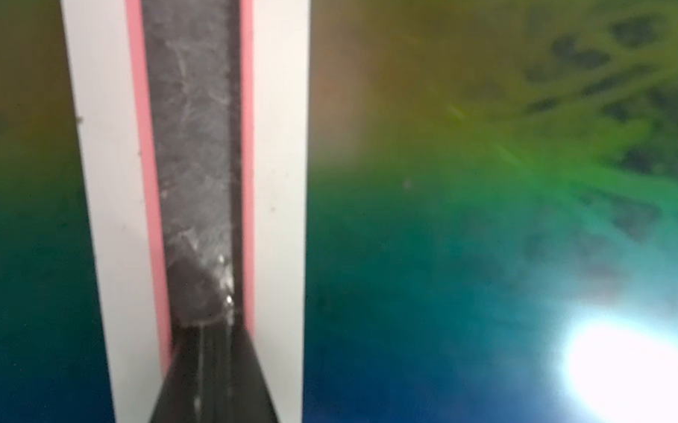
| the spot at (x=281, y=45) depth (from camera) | 0.083 m |
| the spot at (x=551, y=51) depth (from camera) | 0.090 m |
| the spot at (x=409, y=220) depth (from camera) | 0.098 m |
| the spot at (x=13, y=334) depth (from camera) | 0.074 m |
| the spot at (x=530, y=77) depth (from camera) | 0.091 m |
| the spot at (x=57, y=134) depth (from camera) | 0.071 m |
